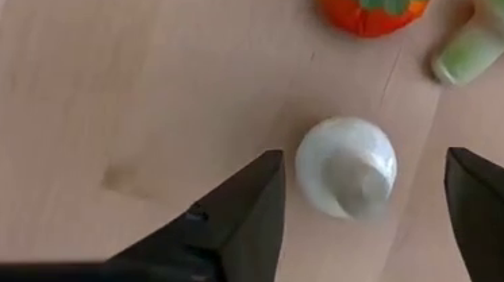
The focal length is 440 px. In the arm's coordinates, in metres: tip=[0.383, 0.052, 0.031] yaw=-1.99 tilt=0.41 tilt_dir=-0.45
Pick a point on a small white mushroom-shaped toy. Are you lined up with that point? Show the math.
Small white mushroom-shaped toy: at (346, 166)
Spot straight below the gripper: (355, 169)
Error right in the image ≈ -0.002 m
Error up in the image ≈ 0.001 m
Image right, in the arm's axes = (cos(yaw), sin(yaw)) = (cos(-1.99), sin(-1.99)) = (-0.407, -0.913)
Image up, in the arm's axes = (-sin(yaw), cos(yaw)) = (0.913, -0.407)
Move = error right × image right + error up × image up = -0.002 × (-0.407, -0.913) + 0.001 × (0.913, -0.407) = (0.002, 0.001) m
New position = tip + move = (0.383, 0.052) + (0.002, 0.001) = (0.385, 0.053) m
Length of the move = √(0.002² + 0.001²) = 0.002 m
Lined up (within 0.02 m)? 0.002 < 0.02, so yes
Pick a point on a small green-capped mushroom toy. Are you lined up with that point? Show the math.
Small green-capped mushroom toy: at (497, 26)
Spot straight below the gripper: (355, 169)
Error right in the image ≈ 0.040 m
Error up in the image ≈ 0.041 m
Image right, in the arm's axes = (cos(yaw), sin(yaw)) = (cos(-1.99), sin(-1.99)) = (-0.407, -0.913)
Image up, in the arm's axes = (-sin(yaw), cos(yaw)) = (0.913, -0.407)
Move = error right × image right + error up × image up = 0.040 × (-0.407, -0.913) + 0.041 × (0.913, -0.407) = (0.021, -0.053) m
New position = tip + move = (0.383, 0.052) + (0.021, -0.053) = (0.404, -0.001) m
Length of the move = √(0.021² + (-0.053)²) = 0.057 m
Lined up (within 0.02 m)? 0.057 ≥ 0.02, so no
